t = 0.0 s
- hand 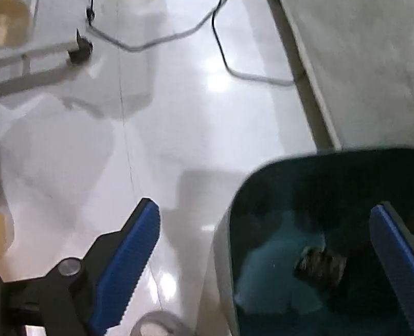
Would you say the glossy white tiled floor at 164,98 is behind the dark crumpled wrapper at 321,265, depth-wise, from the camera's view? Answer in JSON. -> {"estimate": true}
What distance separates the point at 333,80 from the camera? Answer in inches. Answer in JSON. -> {"estimate_in": 15.8}
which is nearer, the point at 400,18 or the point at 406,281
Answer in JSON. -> {"estimate": "point at 406,281"}
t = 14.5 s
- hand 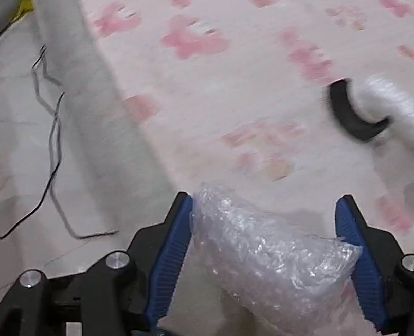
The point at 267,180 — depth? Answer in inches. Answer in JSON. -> {"estimate_in": 7.4}
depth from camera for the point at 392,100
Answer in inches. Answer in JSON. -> {"estimate_in": 7.4}
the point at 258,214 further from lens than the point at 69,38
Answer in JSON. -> {"estimate": false}
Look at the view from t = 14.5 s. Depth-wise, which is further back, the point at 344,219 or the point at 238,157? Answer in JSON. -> {"estimate": "point at 238,157"}
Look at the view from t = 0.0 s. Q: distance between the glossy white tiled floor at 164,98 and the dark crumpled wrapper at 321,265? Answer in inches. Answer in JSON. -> {"estimate_in": 15.2}
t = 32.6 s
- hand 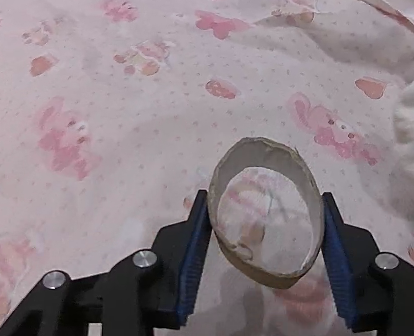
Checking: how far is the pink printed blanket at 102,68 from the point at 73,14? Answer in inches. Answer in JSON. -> {"estimate_in": 4.9}
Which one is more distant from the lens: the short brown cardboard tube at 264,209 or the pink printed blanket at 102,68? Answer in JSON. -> {"estimate": "pink printed blanket"}
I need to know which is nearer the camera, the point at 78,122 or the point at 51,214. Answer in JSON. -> {"estimate": "point at 51,214"}
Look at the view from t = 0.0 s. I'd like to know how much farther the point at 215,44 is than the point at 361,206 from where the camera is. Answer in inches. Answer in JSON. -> {"estimate_in": 7.7}
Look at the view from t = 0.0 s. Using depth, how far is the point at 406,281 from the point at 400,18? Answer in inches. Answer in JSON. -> {"estimate_in": 11.7}
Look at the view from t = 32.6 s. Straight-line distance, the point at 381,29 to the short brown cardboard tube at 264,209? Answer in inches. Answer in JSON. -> {"estimate_in": 8.6}
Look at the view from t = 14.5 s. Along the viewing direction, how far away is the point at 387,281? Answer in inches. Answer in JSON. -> {"estimate_in": 2.8}
